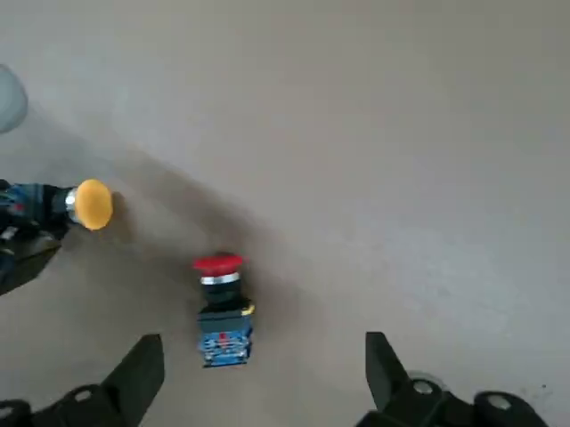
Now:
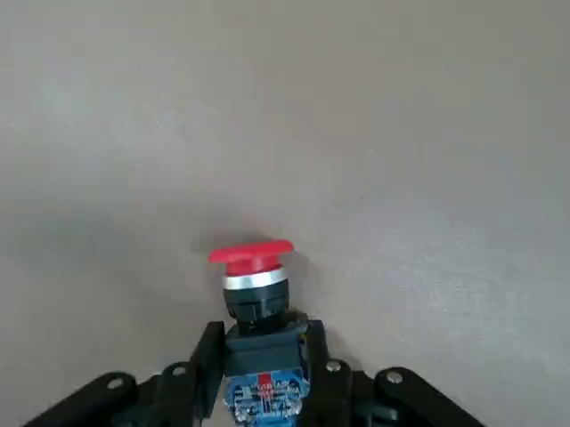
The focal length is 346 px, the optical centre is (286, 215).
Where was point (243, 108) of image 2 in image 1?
[213, 169]
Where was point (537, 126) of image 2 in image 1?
[404, 174]
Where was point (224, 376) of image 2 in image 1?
[199, 333]
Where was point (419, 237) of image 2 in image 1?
[327, 249]
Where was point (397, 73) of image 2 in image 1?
[312, 142]
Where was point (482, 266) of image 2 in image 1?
[367, 266]
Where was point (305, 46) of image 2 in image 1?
[252, 127]
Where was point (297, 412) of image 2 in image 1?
[240, 355]
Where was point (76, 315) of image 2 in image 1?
[116, 302]
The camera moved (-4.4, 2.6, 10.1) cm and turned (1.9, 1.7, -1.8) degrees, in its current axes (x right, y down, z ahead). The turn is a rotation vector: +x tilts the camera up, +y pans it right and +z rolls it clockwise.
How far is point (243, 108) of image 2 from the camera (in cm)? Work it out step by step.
In image 1: (213, 169)
Lens distortion: small
With the camera's turn undone = (213, 169) rotated by (-1.9, -1.7, 1.8) degrees = (204, 178)
Shift in y = 178 - 108 = 70 px
Pixels from centre = 178 - 215 = -37 px
Depth = (focal length × move down - pixels from centre × move ahead) / shift = (346 × 2.6 - (-37) × 10.1) / 70 = (899.6 - (-373.7)) / 70 = 1273.3 / 70 = 18.2 cm
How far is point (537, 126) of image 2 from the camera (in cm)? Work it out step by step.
In image 1: (404, 174)
Lens distortion: small
With the camera's turn undone = (404, 174) rotated by (-1.9, -1.7, 1.8) degrees = (393, 189)
Shift in x = 393 - 537 = -144 px
Pixels from centre = 393 - 286 = 107 px
Depth = (focal length × move right - pixels from centre × move ahead) / shift = (346 × (-4.4) - 107 × 10.1) / (-144) = (-1522.4 - 1080.7) / (-144) = -2603.1 / (-144) = 18.1 cm
